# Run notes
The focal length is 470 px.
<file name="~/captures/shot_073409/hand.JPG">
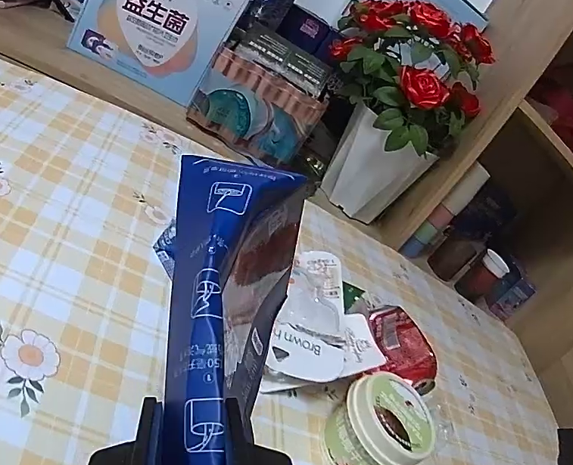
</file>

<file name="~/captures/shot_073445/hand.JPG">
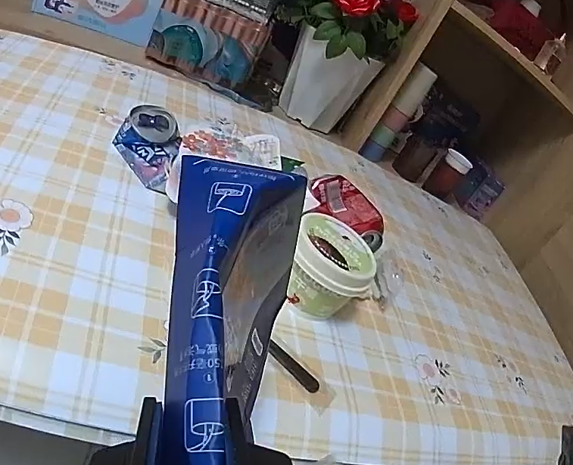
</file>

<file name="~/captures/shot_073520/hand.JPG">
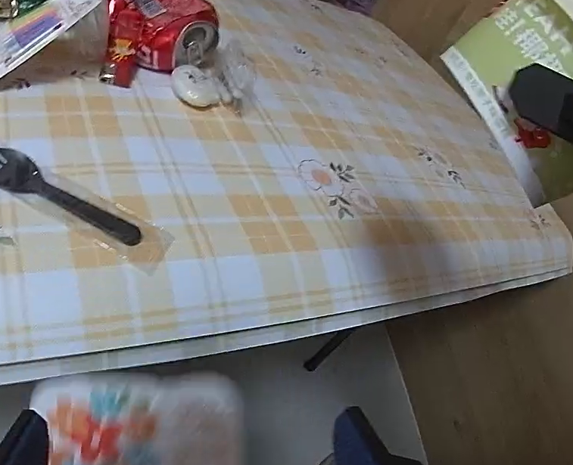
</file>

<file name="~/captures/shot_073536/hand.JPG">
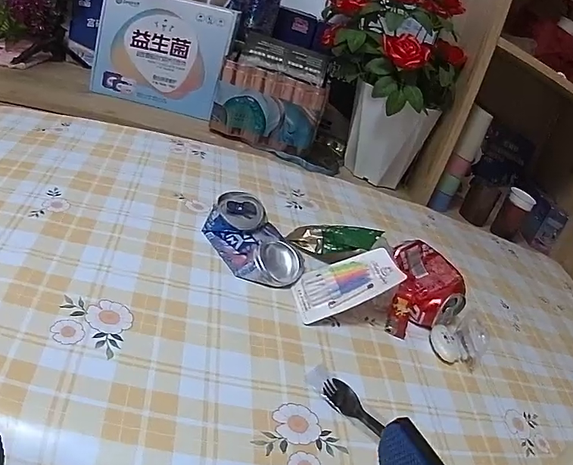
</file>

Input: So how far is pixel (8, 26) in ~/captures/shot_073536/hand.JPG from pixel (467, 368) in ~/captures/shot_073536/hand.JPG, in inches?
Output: 47.2 inches
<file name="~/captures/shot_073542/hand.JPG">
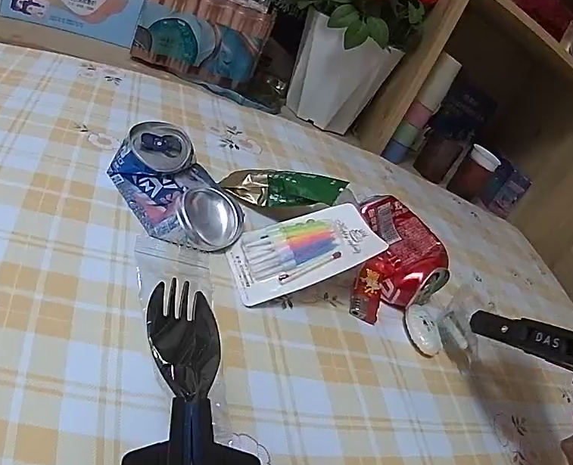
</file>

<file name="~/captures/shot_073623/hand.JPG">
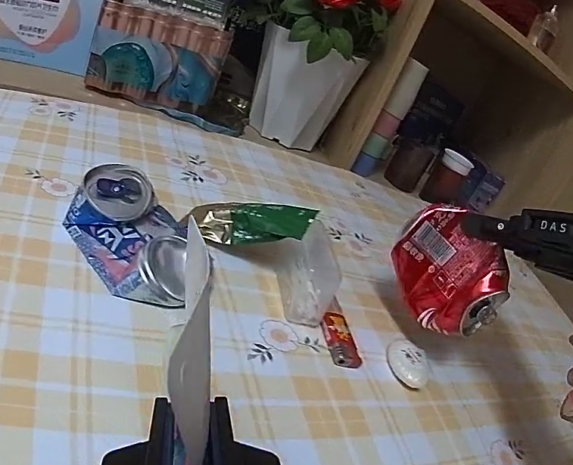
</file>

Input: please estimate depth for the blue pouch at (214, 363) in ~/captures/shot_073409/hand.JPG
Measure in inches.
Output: 4.5 inches
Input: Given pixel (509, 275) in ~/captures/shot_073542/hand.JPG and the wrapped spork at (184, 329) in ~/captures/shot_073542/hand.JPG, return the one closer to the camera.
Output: The wrapped spork at (184, 329) in ~/captures/shot_073542/hand.JPG
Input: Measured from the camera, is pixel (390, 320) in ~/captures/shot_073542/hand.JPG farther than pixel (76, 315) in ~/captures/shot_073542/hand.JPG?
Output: Yep
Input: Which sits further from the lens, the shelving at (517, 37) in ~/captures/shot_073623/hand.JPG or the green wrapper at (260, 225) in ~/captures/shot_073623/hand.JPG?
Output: The shelving
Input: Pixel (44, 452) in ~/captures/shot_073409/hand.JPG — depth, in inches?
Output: 8.4 inches
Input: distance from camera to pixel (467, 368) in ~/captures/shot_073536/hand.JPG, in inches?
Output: 18.6 inches
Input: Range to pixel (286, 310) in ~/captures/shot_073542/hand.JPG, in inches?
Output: 13.0 inches
